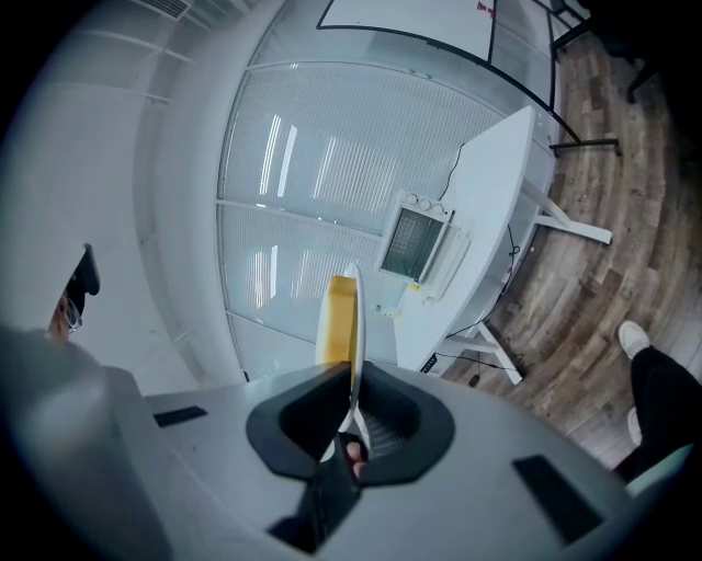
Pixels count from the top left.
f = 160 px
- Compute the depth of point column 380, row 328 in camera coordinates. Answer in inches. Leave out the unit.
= 52.1
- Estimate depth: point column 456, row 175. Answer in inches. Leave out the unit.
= 27.2
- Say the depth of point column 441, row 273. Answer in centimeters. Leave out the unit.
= 58.3
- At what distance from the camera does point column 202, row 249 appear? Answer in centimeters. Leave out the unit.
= 123.1
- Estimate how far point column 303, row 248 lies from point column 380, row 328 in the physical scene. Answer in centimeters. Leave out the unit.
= 86.7
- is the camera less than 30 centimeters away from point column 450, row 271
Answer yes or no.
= no
